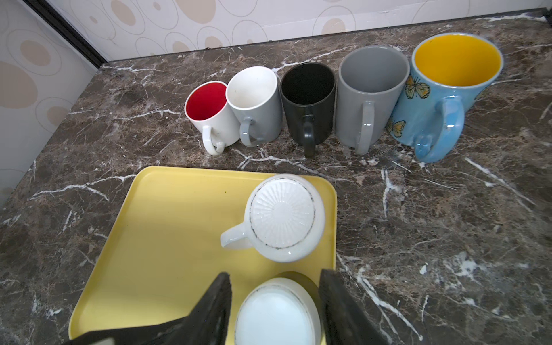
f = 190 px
Q1. Which way across the photo must the white mug @ column 208, row 110 be dragged so that it reaches the pale grey mug @ column 374, row 68? Answer right or left.
A1. right

Q2. Is the black mug @ column 307, row 85 more than 5 cm in width? Reply YES or NO.
A2. YES

Q3. To end up at the black mug @ column 307, row 85, should the blue butterfly mug @ column 457, row 62 be nudged left or right?
A3. left

Q4. The white mug @ column 208, row 110 doesn't move, so does the blue butterfly mug @ column 457, row 62 have to travel farther from the camera or closer to the camera to get to it?
A4. farther

